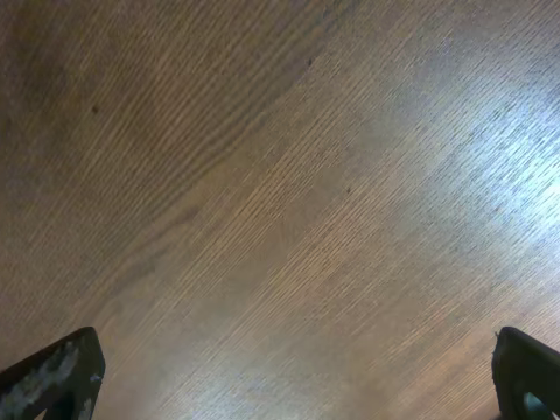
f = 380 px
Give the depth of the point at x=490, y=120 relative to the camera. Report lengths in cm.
22.0 cm.

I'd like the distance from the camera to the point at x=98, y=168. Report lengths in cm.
23.4 cm.

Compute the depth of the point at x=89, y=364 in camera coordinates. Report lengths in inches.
3.6 in.

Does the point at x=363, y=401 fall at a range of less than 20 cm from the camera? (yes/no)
No.

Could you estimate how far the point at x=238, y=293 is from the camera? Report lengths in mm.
268 mm.

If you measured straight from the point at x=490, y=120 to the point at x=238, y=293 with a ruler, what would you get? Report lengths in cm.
19.8 cm.

